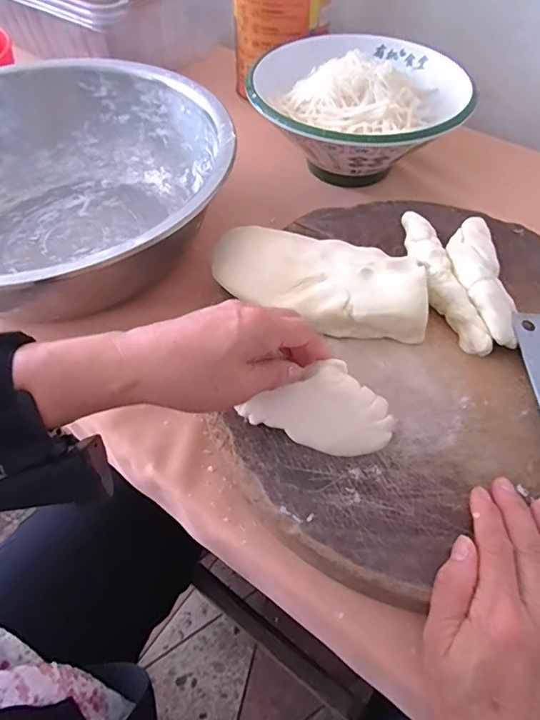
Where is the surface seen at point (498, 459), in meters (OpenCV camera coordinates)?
(0.150, 0.066, 0.318)

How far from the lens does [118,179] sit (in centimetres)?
57.3

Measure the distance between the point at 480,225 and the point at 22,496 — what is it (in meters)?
0.418

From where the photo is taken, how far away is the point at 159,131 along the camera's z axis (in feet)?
1.781

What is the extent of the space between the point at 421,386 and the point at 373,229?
0.178m

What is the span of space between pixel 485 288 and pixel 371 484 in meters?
0.176

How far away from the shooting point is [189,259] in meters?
0.505

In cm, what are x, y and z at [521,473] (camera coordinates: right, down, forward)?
(16.3, 7.3, 31.2)

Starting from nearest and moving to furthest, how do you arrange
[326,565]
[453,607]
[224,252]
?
[453,607], [326,565], [224,252]

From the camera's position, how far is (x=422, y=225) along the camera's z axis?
427 mm

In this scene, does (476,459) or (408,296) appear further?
(408,296)

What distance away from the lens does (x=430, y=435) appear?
329mm

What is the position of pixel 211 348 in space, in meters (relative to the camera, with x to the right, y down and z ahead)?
(-0.032, -0.006, 0.263)

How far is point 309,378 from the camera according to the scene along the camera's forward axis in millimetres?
320

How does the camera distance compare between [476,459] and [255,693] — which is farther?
[255,693]

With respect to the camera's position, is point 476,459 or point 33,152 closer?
point 476,459

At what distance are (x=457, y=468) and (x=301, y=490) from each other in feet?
0.338

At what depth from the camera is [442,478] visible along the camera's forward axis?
312 mm

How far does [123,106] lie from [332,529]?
505 millimetres

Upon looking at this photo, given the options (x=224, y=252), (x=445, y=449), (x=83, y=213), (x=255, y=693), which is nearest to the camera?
(x=445, y=449)

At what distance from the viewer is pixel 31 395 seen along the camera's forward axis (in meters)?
0.245

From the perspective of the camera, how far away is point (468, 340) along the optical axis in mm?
364

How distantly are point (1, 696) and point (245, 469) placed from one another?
0.650 feet
